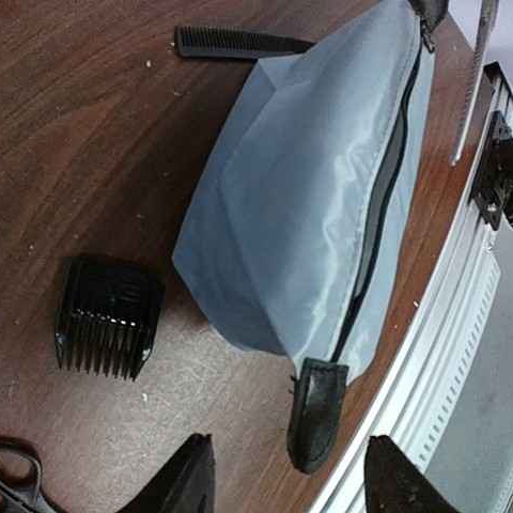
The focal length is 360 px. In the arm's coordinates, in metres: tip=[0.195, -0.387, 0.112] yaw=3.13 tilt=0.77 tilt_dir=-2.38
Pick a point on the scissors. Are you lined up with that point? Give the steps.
Scissors: at (24, 497)
Where the gripper would land, going straight down: (287, 451)
Error right in the image ≈ -0.091 m
Error up in the image ≈ -0.062 m
Image right, in the arm's axes = (cos(yaw), sin(yaw)) = (cos(3.13), sin(3.13)) = (-1.000, 0.012)
Image up, in the arm's axes = (-sin(yaw), cos(yaw)) = (-0.012, -1.000)
Move = error right · image right + error up · image up = -0.091 · (-1.000, 0.012) + (-0.062) · (-0.012, -1.000) = (0.092, 0.061) m
New position = tip + move = (0.195, -0.387) + (0.092, 0.061) = (0.287, -0.326) m
Distance to move = √(0.092² + 0.061²) = 0.110 m
Lined up (within 0.02 m)? 0.110 ≥ 0.02, so no
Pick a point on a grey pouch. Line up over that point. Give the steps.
Grey pouch: at (288, 250)
Where the gripper would land, going straight down: (287, 451)
Error right in the image ≈ 0.005 m
Error up in the image ≈ 0.059 m
Image right, in the arm's axes = (cos(yaw), sin(yaw)) = (cos(3.13), sin(3.13)) = (-1.000, 0.012)
Image up, in the arm's axes = (-sin(yaw), cos(yaw)) = (-0.012, -1.000)
Move = error right · image right + error up · image up = 0.005 · (-1.000, 0.012) + 0.059 · (-0.012, -1.000) = (-0.006, -0.059) m
New position = tip + move = (0.195, -0.387) + (-0.006, -0.059) = (0.189, -0.446) m
Distance to move = √((-0.006)² + (-0.059)²) = 0.059 m
Lined up already (within 0.02 m)? 0.059 ≥ 0.02, so no
